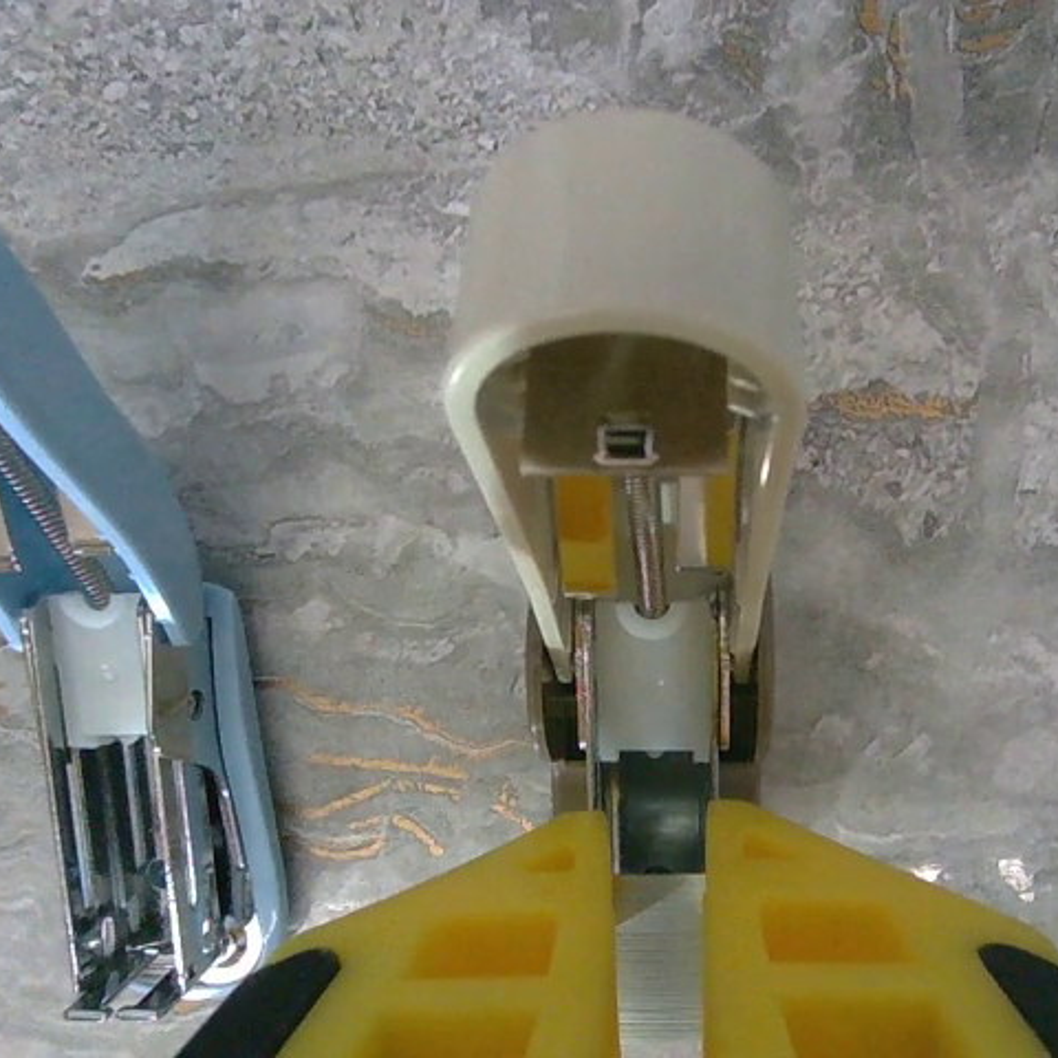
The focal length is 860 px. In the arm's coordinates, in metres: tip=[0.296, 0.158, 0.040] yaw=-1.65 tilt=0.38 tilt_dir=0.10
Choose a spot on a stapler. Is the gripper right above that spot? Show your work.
Stapler: at (65, 530)
Where the gripper would land: (660, 843)
Offset right in the picture ~ -0.067 m
Offset up in the picture ~ 0.037 m
Picture right, in the arm's axes = (cos(yaw), sin(yaw)) = (cos(-1.65), sin(-1.65)) = (-0.079, -0.997)
Picture up, in the arm's axes = (-sin(yaw), cos(yaw)) = (0.997, -0.079)
Move = offset right * picture right + offset up * picture up = -0.067 * (-0.079, -0.997) + 0.037 * (0.997, -0.079) = (0.042, 0.064) m
Goal = tip + move = (0.296, 0.158) + (0.042, 0.064) = (0.338, 0.222) m
Distance to move = sqrt(0.042**2 + 0.064**2) = 0.077 m
Lined up (within 0.02 m)? 0.077 >= 0.02, so no
